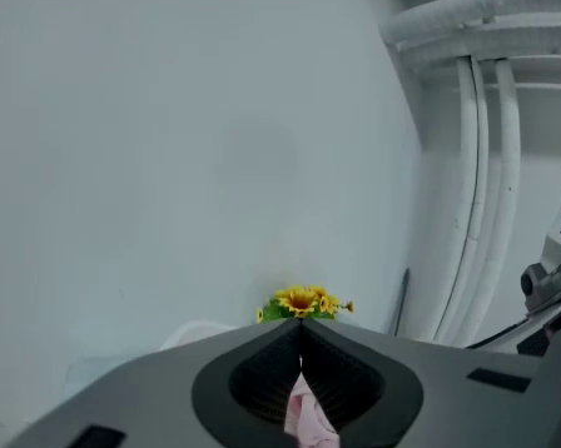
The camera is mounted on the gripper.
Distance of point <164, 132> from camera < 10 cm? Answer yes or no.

no

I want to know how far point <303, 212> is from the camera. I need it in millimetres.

Looks like 526 mm.

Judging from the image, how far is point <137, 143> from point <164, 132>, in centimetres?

About 5.6 cm apart.

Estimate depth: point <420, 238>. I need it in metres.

Close to 0.964 m.

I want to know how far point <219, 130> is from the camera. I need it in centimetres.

37.5 cm, roughly.

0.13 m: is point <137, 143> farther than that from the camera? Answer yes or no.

yes

